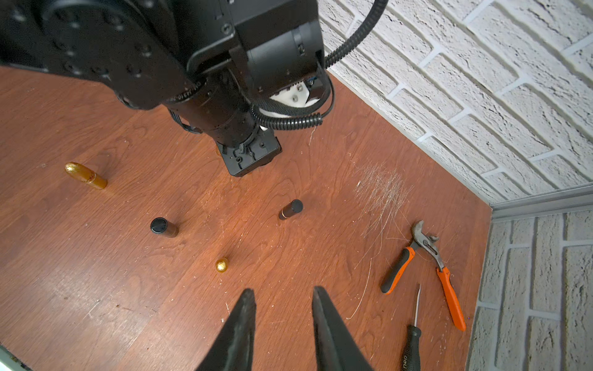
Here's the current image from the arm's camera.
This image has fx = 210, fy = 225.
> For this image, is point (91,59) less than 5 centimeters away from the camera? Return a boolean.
false
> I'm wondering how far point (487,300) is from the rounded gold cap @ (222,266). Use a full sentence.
The rounded gold cap @ (222,266) and point (487,300) are 61.3 centimeters apart.
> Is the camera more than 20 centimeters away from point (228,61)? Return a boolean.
false
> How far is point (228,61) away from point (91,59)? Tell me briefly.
Straight-line distance, point (228,61) to point (91,59): 6.6 centimeters.
